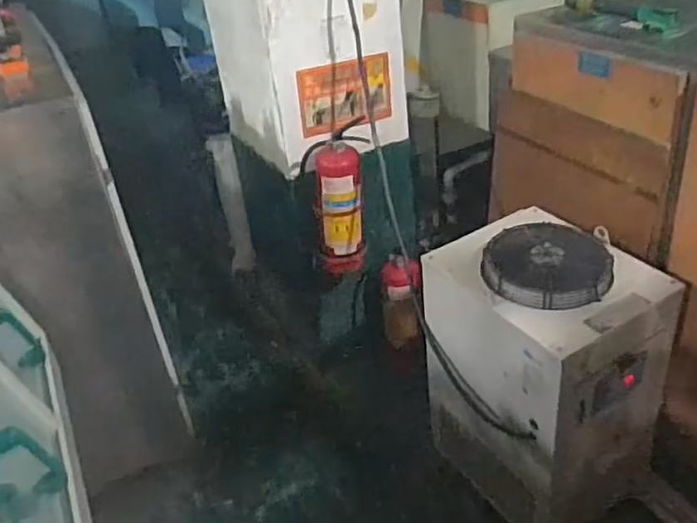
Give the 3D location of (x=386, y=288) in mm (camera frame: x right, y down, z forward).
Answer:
(117, 82, 1950)

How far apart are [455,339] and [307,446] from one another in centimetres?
85.5

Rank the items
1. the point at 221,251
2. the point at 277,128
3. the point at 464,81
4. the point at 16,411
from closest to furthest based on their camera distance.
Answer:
the point at 16,411
the point at 277,128
the point at 464,81
the point at 221,251

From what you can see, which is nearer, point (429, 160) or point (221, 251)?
point (429, 160)

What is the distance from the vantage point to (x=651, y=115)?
1.266 meters

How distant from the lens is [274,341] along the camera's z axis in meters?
2.189

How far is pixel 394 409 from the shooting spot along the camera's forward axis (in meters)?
2.024

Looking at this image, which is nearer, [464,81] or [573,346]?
[573,346]

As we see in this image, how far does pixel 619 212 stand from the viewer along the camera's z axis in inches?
55.86

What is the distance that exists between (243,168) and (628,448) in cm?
137.8

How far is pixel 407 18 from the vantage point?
1910mm

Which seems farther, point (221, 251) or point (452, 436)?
point (221, 251)

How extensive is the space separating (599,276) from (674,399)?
1.375 feet

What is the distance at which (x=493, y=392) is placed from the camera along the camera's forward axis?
1.381 metres

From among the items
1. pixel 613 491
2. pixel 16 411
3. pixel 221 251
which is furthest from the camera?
pixel 221 251

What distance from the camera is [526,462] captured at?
135.3 centimetres

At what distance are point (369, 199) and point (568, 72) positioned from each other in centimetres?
68.4

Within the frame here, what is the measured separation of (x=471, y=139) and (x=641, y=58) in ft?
2.784

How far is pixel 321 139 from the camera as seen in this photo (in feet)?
5.693

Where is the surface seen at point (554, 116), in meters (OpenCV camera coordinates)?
(0.489, -0.344, 1.482)

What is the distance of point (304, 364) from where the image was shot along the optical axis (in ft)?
6.997

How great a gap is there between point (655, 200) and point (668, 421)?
0.546m

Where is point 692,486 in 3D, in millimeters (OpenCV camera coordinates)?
(799, 523, 1480)
